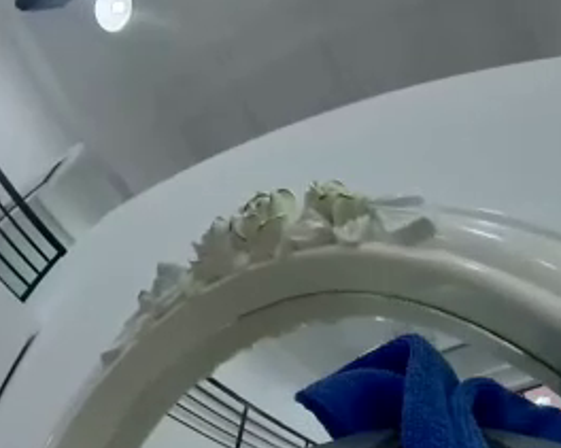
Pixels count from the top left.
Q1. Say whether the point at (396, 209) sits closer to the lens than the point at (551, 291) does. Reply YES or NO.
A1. NO

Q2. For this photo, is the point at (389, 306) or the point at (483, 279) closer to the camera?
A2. Comparing the point at (389, 306) with the point at (483, 279), the nearer to the camera is the point at (483, 279).

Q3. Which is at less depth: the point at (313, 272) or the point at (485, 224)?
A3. From the camera's viewpoint, the closer of the point at (313, 272) and the point at (485, 224) is the point at (485, 224).

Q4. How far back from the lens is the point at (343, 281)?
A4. Measured from the camera, the point at (343, 281) is 20.1 cm away.

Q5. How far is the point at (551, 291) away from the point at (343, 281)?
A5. As the crow flies, the point at (551, 291) to the point at (343, 281) is 13.2 cm.

